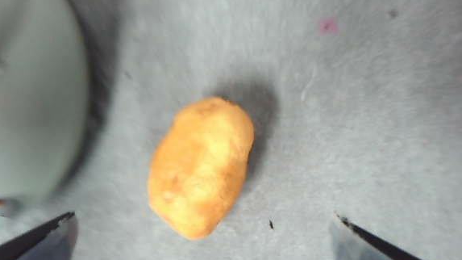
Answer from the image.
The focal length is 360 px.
From where the picture was taken, the potato is about 21.5cm away.
Measured along its longest side, the potato is about 8.5cm.
The real width of the potato is roughly 6.0cm.
